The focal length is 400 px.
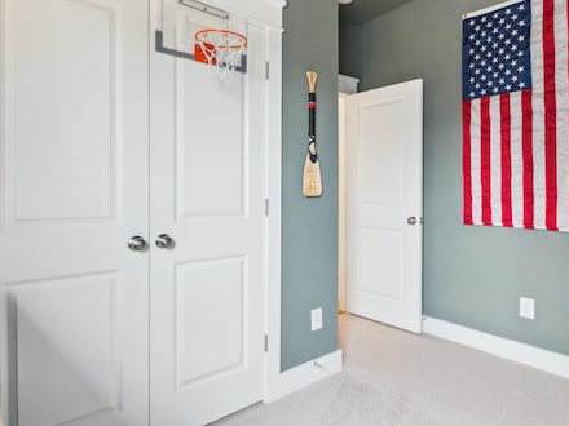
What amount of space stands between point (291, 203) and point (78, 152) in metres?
1.09

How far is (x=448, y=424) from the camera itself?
1.95 meters

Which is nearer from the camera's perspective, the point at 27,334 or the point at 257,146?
the point at 27,334

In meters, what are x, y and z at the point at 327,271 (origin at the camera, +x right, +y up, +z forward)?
(0.27, -0.36, 2.49)

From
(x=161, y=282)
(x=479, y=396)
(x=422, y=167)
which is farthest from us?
(x=422, y=167)

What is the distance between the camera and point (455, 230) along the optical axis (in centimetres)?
300

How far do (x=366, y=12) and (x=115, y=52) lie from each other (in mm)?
2467

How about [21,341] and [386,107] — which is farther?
[386,107]

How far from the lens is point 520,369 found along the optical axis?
2.52 meters

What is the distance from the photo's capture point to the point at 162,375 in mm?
1832

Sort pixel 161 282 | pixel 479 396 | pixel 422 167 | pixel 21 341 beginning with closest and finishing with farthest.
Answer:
pixel 21 341
pixel 161 282
pixel 479 396
pixel 422 167

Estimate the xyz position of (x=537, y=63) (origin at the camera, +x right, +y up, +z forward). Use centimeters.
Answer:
(163, 96, 244)

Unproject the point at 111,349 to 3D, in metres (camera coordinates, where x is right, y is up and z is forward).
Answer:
(-0.69, -0.55, 1.70)

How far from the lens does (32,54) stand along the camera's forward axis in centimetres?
148

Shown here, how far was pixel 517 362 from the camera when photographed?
263 centimetres

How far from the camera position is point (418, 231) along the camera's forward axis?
3.11 metres

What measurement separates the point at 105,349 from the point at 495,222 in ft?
8.11

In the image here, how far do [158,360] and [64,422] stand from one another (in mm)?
379

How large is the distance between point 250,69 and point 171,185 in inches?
28.5

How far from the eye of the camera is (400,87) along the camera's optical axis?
314cm

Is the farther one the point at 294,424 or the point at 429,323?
the point at 429,323

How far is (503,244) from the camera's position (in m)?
2.72

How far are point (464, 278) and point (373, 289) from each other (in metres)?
0.80
